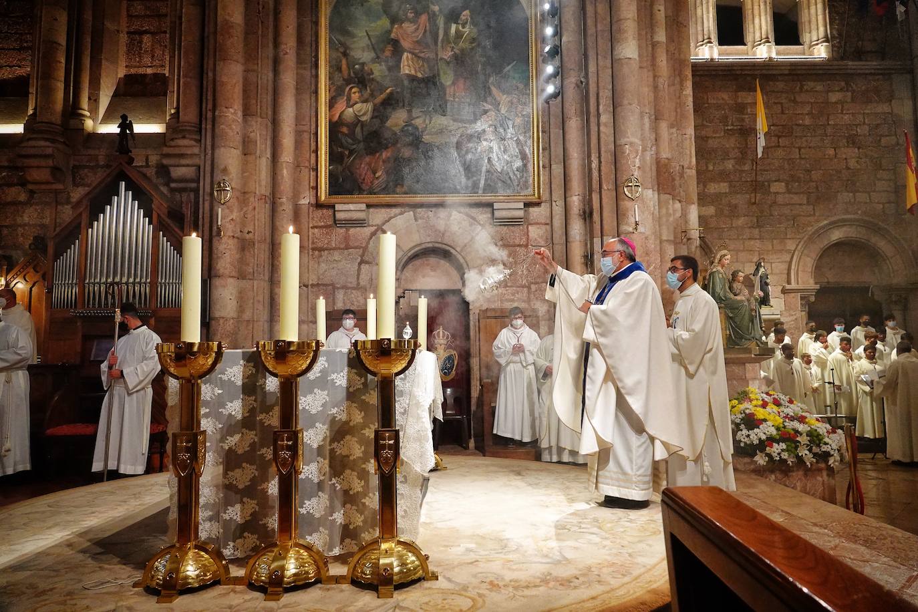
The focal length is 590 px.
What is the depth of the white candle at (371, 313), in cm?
470.5
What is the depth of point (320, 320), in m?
3.94
